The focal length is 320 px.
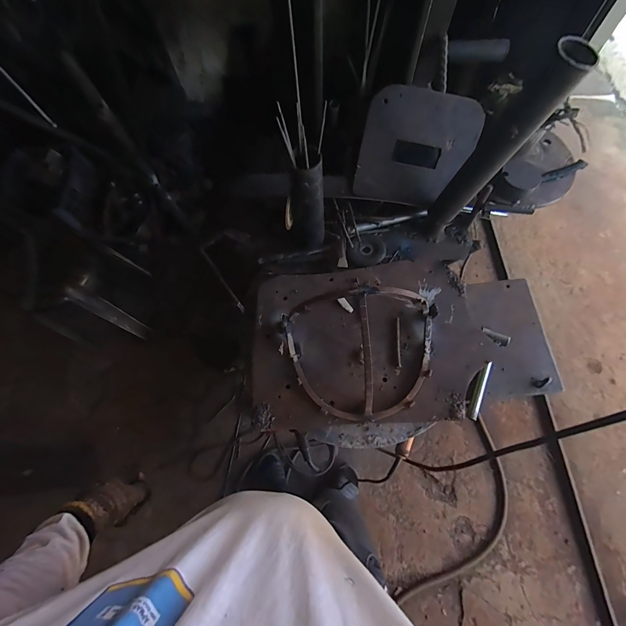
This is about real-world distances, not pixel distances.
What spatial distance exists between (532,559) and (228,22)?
279.1 cm

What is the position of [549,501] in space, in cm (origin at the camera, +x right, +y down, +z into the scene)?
(89.0, 71.1, 118.8)

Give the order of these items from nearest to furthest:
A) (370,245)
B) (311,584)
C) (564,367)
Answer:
(311,584), (370,245), (564,367)

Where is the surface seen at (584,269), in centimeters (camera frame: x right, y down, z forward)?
(134.9, -21.5, 157.0)

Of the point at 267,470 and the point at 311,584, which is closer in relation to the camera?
the point at 311,584

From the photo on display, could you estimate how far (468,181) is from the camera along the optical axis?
54.0 centimetres

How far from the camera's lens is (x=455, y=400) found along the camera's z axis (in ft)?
1.70

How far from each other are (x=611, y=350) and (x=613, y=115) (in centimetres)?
159.0

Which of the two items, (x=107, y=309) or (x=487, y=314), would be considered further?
(x=107, y=309)

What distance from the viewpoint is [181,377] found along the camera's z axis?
1367 mm

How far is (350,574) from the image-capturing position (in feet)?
0.97

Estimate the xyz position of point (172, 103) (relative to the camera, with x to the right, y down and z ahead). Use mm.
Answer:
(-804, -1197, 1806)

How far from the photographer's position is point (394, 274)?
61.2 cm

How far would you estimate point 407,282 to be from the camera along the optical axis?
0.60 metres

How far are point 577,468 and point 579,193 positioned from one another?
4.745ft

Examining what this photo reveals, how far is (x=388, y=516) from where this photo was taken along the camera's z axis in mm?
1195

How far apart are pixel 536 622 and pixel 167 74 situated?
290.4 centimetres

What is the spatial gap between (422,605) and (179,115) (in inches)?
102.36

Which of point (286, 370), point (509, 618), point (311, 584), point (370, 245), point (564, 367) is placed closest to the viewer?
point (311, 584)

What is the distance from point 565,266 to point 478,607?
4.970 feet

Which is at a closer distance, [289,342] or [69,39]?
[289,342]

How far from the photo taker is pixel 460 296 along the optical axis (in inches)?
23.28

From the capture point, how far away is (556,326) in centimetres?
149.3
